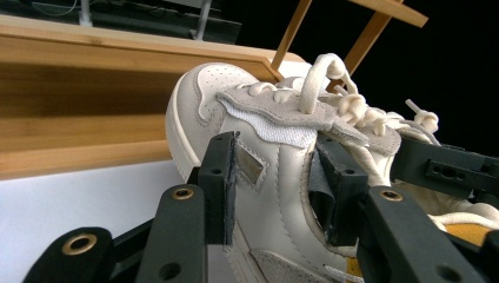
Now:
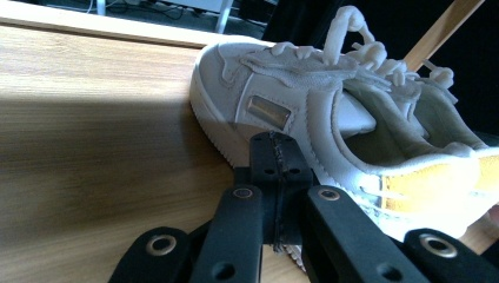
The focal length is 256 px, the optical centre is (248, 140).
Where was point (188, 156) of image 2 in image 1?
out of view
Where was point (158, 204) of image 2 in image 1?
out of view
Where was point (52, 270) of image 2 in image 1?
out of view
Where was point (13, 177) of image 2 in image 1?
out of view
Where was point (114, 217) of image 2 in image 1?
out of view
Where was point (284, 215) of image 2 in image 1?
moved
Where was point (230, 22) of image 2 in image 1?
[212, 22]
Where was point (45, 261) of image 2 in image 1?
out of view
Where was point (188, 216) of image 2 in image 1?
out of view
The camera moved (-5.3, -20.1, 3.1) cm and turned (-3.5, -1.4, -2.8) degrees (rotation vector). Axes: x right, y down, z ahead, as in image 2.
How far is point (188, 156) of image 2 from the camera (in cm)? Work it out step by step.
Same point in image 1: out of view, so can't triangulate
Depth by eye ≈ 13.2 cm
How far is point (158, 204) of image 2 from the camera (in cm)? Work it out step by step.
Same point in image 1: out of view, so can't triangulate
Depth by eye ≈ 11.0 cm
